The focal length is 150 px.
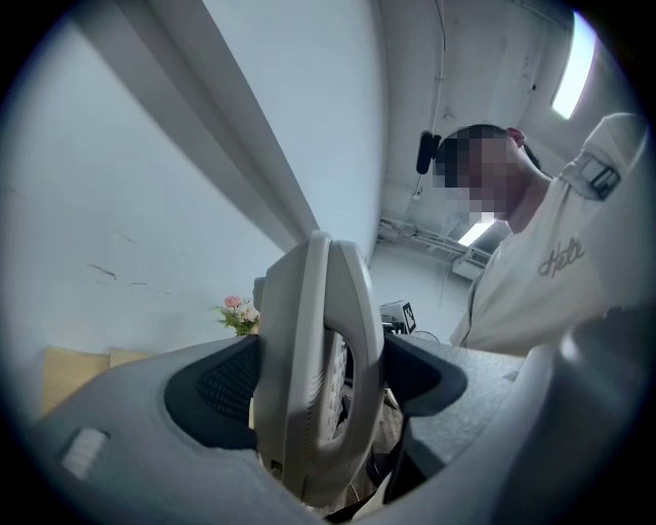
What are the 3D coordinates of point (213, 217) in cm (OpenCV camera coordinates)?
(-35.0, -13.2, 41.5)

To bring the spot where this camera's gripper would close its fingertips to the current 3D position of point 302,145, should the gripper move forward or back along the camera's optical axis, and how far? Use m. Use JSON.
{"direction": "forward", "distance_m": 0.313}

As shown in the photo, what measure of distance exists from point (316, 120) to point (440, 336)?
3.654m

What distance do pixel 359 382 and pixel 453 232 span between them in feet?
10.481

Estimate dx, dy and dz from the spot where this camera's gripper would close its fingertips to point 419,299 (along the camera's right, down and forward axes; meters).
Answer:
(1.891, 0.757, 2.696)

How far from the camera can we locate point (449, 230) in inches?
90.30

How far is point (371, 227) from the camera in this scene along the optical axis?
2.103m

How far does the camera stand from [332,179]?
678mm

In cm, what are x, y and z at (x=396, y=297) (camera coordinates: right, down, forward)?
(141.8, 76.7, 292.2)

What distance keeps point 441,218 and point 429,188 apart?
66.1cm

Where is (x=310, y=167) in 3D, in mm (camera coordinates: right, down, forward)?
(-55, -326, 498)

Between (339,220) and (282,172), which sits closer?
(282,172)

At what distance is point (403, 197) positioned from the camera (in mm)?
2173

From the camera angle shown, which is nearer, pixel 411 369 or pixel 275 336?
pixel 411 369

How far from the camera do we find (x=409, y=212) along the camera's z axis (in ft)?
7.939

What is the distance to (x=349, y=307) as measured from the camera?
3.68 inches

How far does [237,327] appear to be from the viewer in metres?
0.396

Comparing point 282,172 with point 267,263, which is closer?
point 282,172

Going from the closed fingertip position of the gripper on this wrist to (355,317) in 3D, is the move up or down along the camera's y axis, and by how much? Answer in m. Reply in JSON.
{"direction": "up", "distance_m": 0.018}

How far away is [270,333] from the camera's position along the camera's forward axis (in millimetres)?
99

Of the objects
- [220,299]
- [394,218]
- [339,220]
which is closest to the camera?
[220,299]

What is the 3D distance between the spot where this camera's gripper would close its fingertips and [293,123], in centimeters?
51.7

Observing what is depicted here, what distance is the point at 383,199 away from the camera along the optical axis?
2.398 m

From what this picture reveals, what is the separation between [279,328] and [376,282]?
3240mm

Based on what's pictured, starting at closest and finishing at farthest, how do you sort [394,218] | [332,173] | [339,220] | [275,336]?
[275,336] < [332,173] < [339,220] < [394,218]

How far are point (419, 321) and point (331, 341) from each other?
335.9cm

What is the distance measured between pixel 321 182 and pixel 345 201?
0.349 meters
